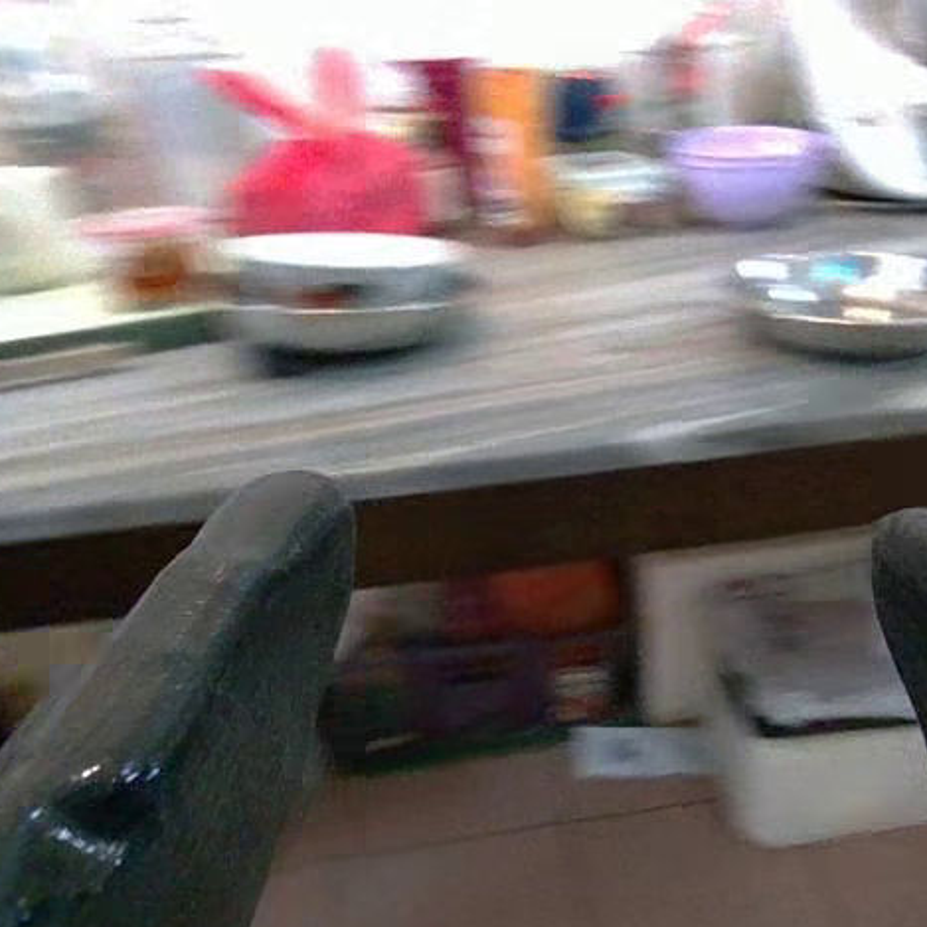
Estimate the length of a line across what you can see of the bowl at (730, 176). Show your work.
Actual span: about 13.4 cm
Edge pixels: (678, 176), (823, 176)
Span in the image = 823 - 678 = 145 px
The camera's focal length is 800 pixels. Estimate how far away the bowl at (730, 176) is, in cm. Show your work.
Depth = focal length * actual span / span in the image = 800 * 13.4 / 145 = 73.9 cm
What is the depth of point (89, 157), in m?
0.79
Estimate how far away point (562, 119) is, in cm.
92.9
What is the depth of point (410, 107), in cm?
83.3
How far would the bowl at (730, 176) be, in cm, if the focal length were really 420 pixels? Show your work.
Depth = focal length * actual span / span in the image = 420 * 13.4 / 145 = 38.8 cm
